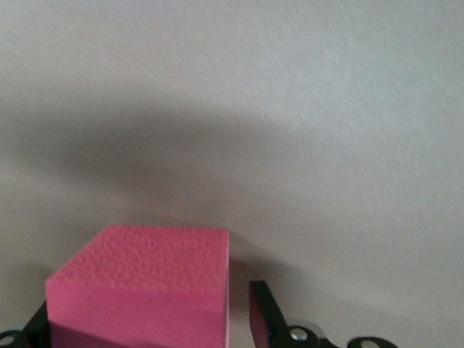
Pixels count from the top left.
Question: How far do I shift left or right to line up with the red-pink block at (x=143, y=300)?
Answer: Should be 0.3 cm to the left.

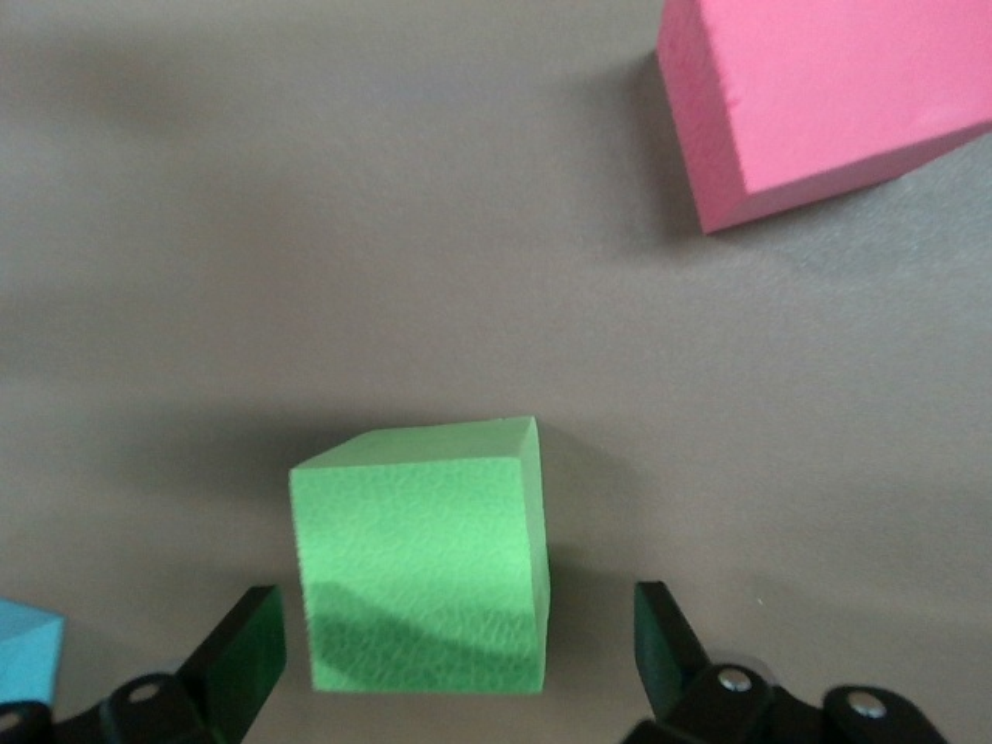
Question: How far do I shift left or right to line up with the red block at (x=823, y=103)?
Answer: Should be 7.8 cm to the right.

